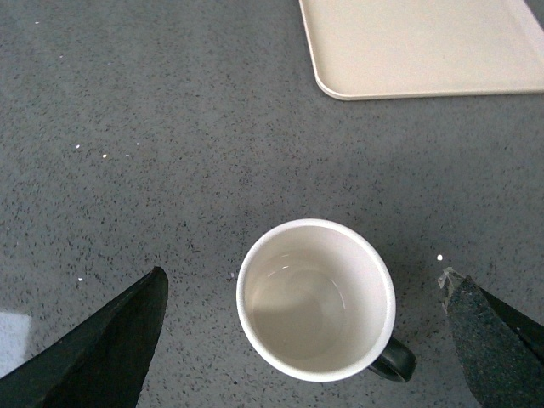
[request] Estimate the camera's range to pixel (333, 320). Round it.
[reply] I'd say 10 inches.
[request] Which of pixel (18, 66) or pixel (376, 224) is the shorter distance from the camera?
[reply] Pixel (376, 224).
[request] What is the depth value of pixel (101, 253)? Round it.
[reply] It's 11 inches away.
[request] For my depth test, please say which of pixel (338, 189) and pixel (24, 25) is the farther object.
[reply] Pixel (24, 25) is the farther one.
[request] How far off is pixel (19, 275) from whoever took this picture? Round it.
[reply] Depth: 11 inches.
